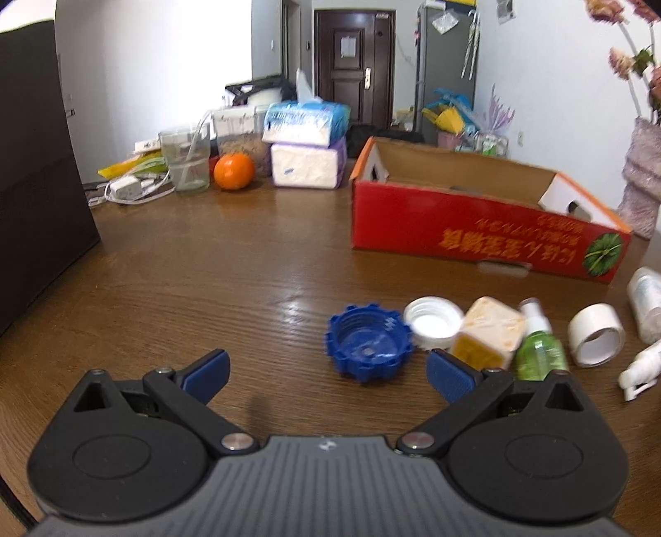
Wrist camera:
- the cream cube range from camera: 16.4 centimetres.
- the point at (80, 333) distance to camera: 19.6 centimetres.
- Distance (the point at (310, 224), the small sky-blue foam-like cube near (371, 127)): Not in view.
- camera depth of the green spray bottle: 15.8 centimetres.
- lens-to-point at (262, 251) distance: 29.8 centimetres.
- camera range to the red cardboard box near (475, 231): 26.1 centimetres.
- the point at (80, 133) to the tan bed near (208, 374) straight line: No tan bed in this image.
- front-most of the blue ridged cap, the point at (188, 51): The blue ridged cap.
